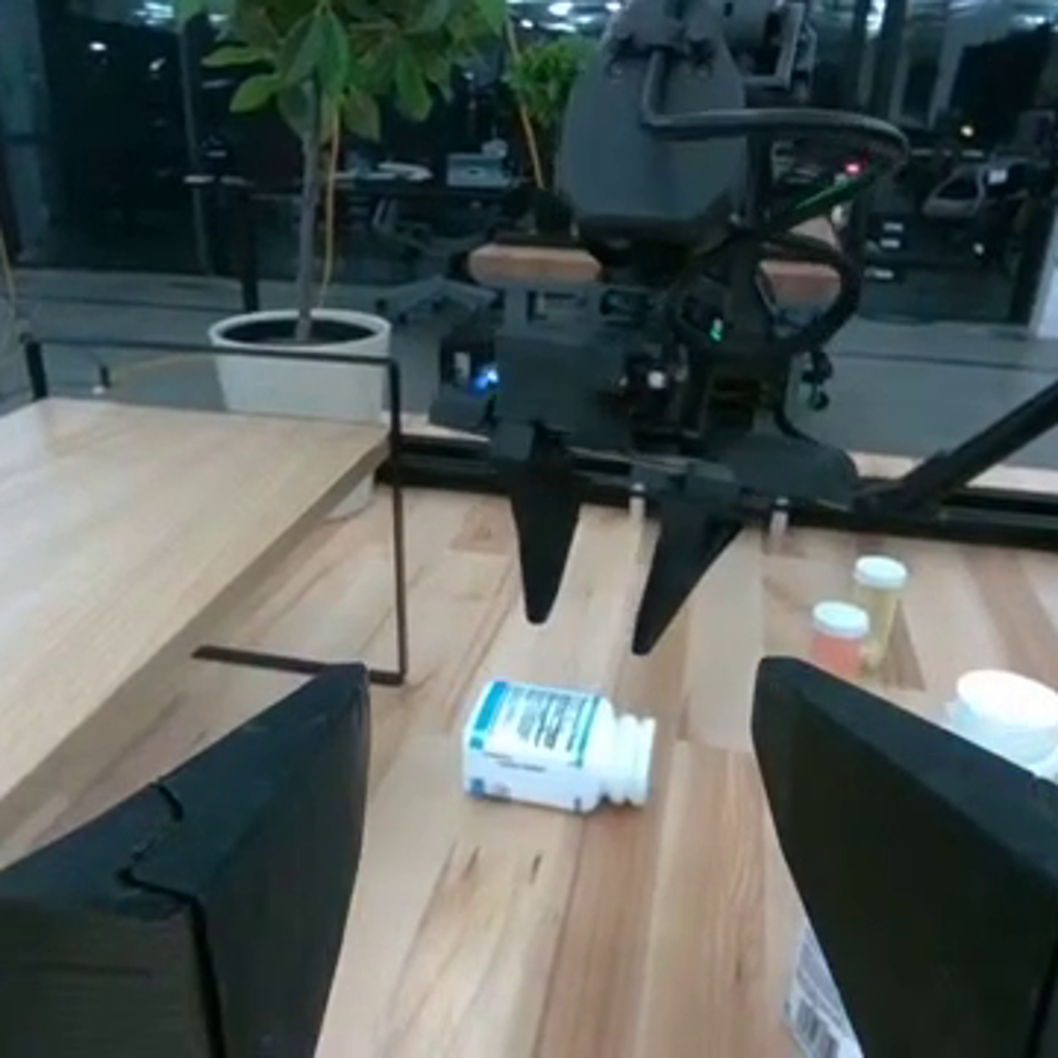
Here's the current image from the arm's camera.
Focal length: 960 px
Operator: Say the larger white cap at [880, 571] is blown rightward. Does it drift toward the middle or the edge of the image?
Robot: the edge
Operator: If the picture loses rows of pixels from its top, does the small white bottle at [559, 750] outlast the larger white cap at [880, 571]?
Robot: yes
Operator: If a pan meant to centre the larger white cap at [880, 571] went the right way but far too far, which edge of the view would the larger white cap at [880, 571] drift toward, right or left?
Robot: left
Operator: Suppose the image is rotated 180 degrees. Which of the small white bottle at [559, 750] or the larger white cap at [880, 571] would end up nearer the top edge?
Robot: the small white bottle
